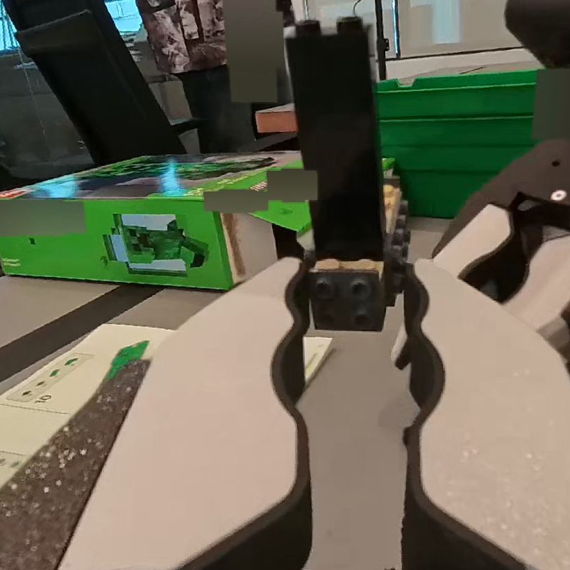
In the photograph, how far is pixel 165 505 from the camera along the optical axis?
0.236ft

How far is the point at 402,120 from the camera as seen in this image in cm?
54.5

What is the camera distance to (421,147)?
54.7 centimetres

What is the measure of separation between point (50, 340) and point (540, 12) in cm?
36.6

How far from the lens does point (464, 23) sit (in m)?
3.87

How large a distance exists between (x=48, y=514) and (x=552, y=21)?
217 mm

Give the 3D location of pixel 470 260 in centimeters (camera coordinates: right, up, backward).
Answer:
(8.9, 1.1, -25.4)

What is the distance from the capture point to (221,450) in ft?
0.26

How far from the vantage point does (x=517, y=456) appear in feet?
0.24

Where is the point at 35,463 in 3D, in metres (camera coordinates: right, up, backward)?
(-0.033, -0.024, -0.080)

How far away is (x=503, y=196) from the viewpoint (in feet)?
0.88

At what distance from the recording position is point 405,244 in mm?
141

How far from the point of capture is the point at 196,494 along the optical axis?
73 millimetres

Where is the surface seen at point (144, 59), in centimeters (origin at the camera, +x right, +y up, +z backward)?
(-92.2, 155.0, -409.1)
